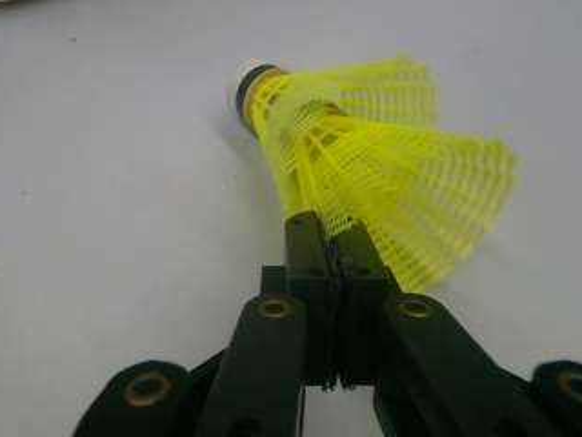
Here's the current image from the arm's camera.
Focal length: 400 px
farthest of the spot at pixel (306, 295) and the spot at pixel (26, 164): the spot at pixel (26, 164)
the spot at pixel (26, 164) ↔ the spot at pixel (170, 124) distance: 0.058 m
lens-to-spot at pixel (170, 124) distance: 0.171 m
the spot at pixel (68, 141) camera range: 0.163 m
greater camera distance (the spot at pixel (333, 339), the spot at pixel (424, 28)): the spot at pixel (424, 28)
